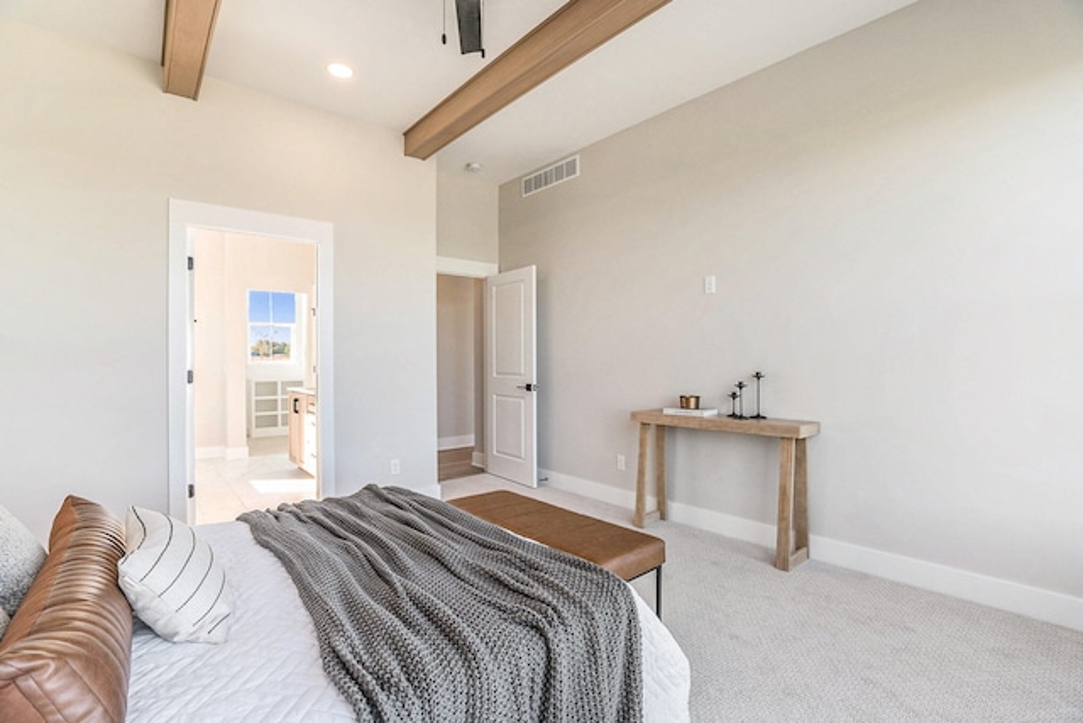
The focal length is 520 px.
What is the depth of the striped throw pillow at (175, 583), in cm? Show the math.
Endpoints: (175, 518), (175, 643)
True size ~ 27.4 cm
Size in the image = 643 - 518 = 125 px
Distance = focal length * true size / size in the image = 520 * 27.4 / 125 = 114.0 cm
